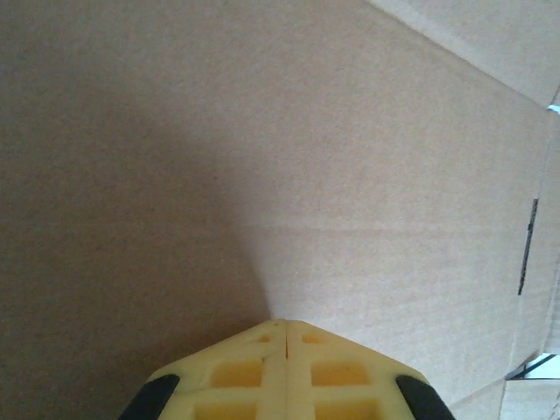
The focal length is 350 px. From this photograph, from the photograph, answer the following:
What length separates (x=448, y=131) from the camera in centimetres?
14.5

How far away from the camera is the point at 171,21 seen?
0.254 ft

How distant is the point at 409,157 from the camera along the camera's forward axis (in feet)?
0.434

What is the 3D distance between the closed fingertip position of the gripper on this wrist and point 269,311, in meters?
0.012

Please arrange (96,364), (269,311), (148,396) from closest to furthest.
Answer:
(148,396)
(96,364)
(269,311)

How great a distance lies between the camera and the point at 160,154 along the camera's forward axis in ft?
0.262

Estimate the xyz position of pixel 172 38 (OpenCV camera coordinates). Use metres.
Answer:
(-0.024, -0.040, 0.078)

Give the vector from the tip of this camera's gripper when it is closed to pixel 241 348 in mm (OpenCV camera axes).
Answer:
(-9, -5, -20)

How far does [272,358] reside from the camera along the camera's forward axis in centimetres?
7.0

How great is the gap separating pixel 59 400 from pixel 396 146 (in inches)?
4.88

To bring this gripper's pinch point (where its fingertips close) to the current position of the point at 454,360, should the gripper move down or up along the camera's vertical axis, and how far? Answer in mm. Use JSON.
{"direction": "down", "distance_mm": 41}

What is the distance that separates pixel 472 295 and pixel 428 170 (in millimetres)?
80

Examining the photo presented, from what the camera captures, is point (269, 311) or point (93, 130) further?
point (269, 311)

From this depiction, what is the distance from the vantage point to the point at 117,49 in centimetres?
7.2

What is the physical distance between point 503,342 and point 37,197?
0.245 metres

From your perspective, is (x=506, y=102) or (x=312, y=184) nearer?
(x=312, y=184)

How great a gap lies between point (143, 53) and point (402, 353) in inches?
5.71

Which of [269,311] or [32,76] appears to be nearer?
[32,76]

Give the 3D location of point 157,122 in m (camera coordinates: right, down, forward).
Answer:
(-0.027, -0.021, 0.079)

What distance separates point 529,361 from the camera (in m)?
0.237

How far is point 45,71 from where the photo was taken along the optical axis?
66 millimetres

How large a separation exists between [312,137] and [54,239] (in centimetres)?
7.1

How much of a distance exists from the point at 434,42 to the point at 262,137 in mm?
87

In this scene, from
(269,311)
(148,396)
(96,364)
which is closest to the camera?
(148,396)

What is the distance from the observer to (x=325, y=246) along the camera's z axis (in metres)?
0.113

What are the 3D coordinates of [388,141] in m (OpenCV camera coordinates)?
(0.039, -0.025, 0.124)

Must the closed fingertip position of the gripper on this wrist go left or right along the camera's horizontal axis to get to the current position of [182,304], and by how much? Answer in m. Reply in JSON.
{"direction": "left", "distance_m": 0.026}
